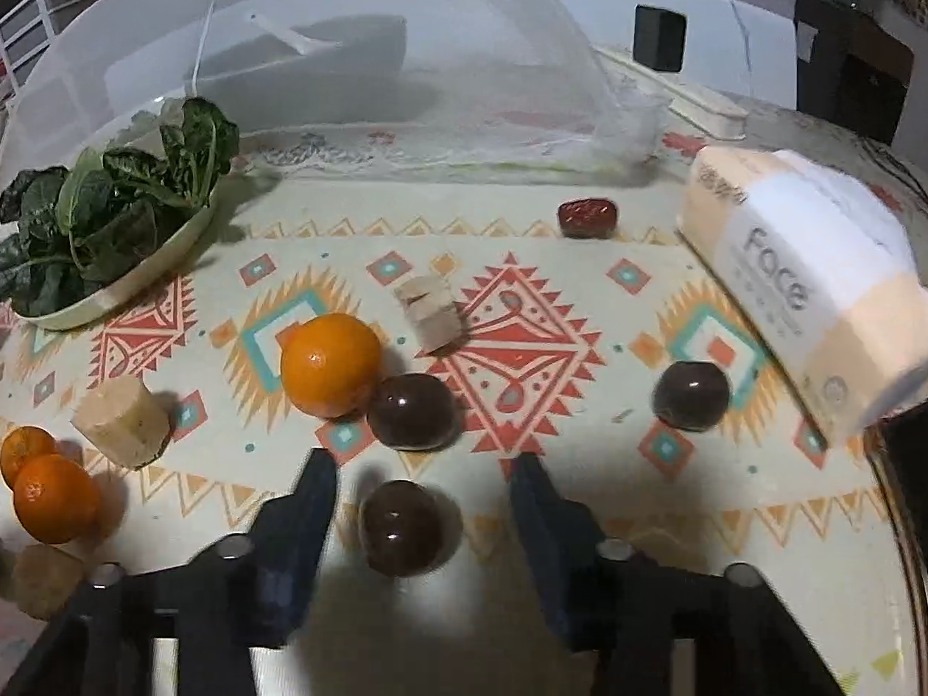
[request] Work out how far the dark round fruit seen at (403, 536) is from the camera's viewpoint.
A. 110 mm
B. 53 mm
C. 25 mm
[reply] A
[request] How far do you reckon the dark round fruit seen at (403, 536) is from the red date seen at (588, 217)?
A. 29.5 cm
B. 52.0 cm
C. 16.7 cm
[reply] C
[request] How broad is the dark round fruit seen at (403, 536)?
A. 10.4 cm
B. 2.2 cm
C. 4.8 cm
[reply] B
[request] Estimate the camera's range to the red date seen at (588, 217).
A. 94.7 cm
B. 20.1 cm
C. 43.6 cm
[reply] B
